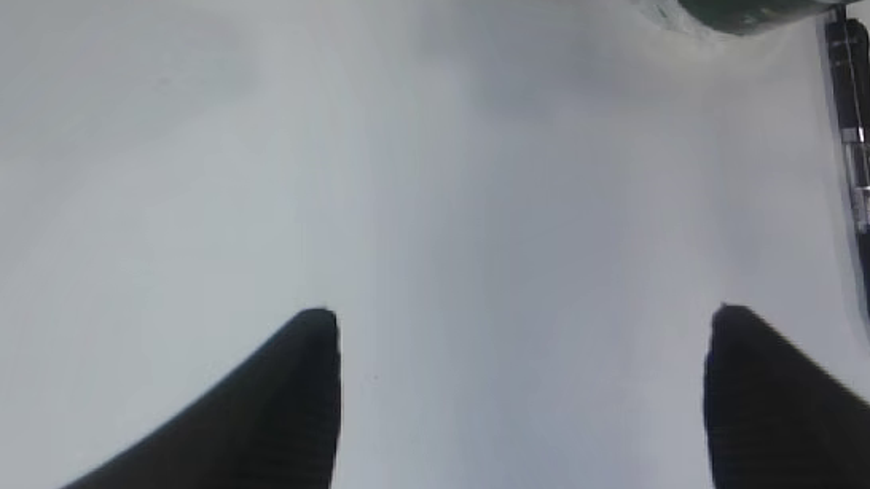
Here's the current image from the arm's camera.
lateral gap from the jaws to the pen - 128 mm to the right
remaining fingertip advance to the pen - 202 mm
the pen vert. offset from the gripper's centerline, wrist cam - 5 mm up
